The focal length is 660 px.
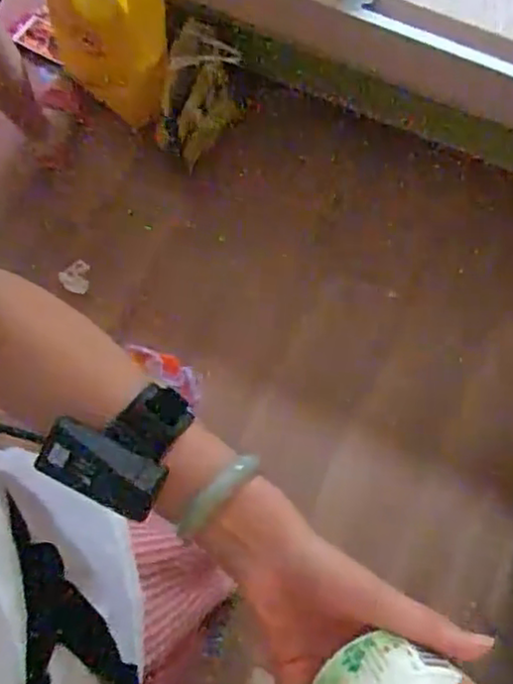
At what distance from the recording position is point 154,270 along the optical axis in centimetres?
177.5

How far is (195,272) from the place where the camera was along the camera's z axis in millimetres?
1767

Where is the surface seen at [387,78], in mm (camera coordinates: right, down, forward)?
(279, -562, 1382)

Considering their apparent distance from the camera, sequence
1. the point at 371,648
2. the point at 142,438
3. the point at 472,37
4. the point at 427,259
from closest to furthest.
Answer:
the point at 371,648, the point at 142,438, the point at 472,37, the point at 427,259

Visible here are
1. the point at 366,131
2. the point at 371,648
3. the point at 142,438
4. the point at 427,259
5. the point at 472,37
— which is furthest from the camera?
the point at 427,259

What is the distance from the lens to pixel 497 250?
1.624 m

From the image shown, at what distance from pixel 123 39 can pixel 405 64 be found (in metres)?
0.625

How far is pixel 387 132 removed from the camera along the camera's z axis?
148.9 cm

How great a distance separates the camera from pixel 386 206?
1622mm

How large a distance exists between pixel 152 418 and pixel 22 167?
1385 mm

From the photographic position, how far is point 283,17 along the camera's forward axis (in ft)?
4.384

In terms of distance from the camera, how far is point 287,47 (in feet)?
4.543

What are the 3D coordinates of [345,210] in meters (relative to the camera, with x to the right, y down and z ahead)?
(0.225, -0.332, 1.654)

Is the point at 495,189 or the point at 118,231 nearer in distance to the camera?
the point at 495,189

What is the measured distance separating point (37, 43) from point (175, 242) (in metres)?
0.632

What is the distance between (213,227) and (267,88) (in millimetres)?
382

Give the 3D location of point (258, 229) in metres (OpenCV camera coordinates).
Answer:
(0.005, -0.294, 1.717)

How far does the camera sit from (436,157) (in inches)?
59.48

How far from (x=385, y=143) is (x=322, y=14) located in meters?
0.334

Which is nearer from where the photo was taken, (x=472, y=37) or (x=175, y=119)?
(x=472, y=37)

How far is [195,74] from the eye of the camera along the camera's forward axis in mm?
1494

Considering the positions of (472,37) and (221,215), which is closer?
(472,37)

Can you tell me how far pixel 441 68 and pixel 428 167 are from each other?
266 millimetres
